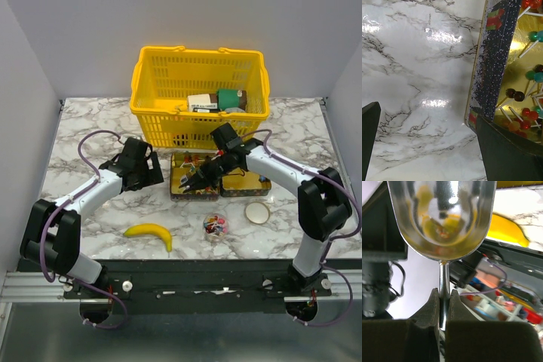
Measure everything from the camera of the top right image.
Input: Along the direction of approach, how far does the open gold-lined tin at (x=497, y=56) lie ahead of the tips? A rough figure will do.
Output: 6 cm
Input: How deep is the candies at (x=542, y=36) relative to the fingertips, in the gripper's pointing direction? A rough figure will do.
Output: 11 cm
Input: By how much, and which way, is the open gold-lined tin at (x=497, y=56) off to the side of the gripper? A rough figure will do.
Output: 7 cm right
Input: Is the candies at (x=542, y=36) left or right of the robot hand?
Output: Right
